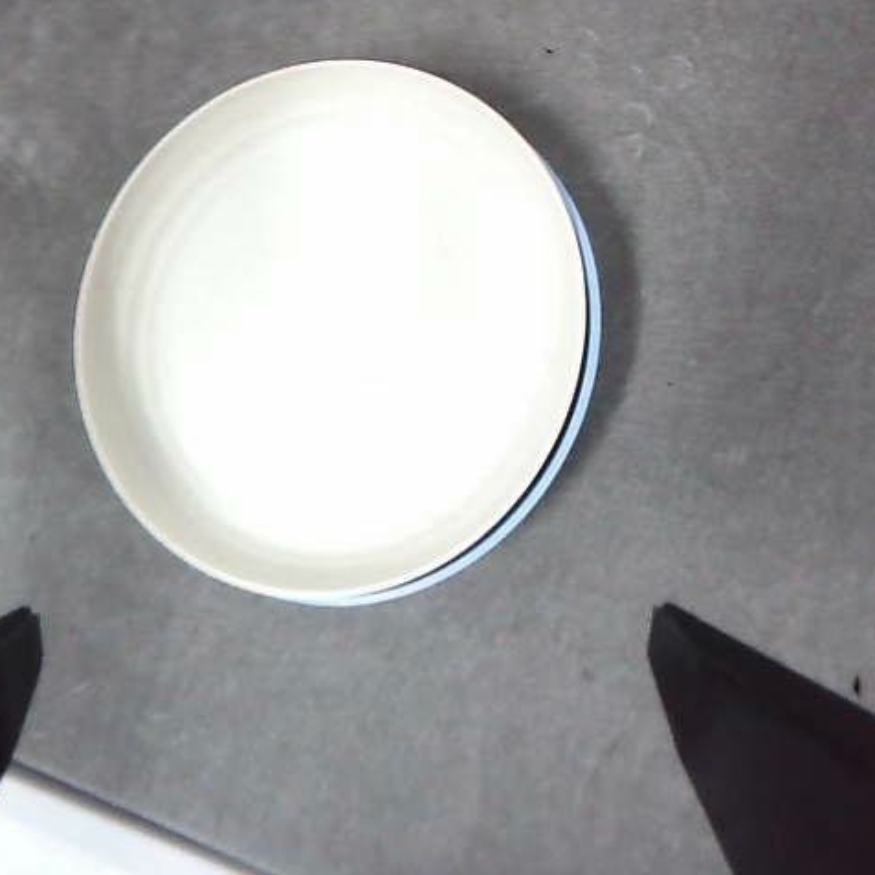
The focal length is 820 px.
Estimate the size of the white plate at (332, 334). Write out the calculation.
Real size ≈ 20.3 cm
Edges: (181, 554), (481, 104)
Size in the image = sqrt((481 - 181)^2 + (554 - 104)^2) = 541 px
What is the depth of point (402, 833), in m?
0.31
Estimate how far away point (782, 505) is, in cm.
27.4
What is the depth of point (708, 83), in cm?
30.0
